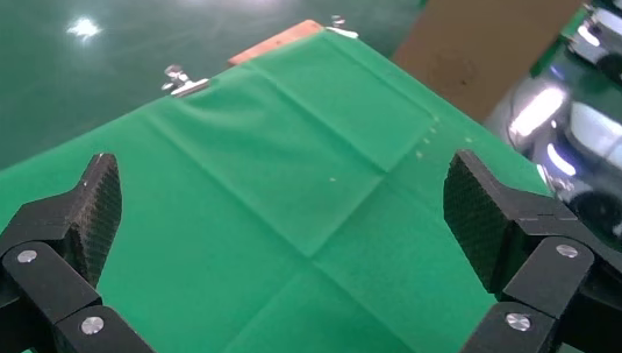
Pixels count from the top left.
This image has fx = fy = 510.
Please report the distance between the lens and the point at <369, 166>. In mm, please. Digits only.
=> 929
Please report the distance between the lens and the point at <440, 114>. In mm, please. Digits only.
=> 1164
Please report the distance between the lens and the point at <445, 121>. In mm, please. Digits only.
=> 1161
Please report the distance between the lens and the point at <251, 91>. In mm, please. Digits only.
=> 909
